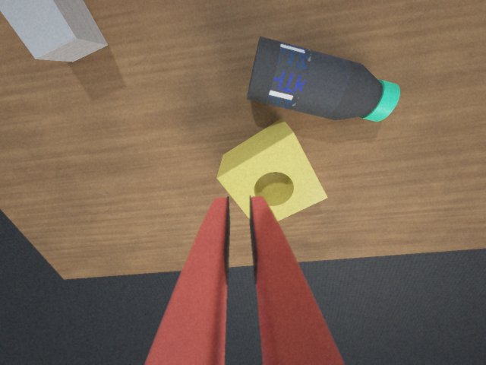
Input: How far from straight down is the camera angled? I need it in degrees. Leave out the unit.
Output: 29
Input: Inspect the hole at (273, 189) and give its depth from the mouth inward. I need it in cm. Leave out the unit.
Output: 2.1
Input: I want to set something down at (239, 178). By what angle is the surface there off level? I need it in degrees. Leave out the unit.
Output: 0
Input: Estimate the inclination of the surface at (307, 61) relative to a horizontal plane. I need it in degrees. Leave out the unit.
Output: 37
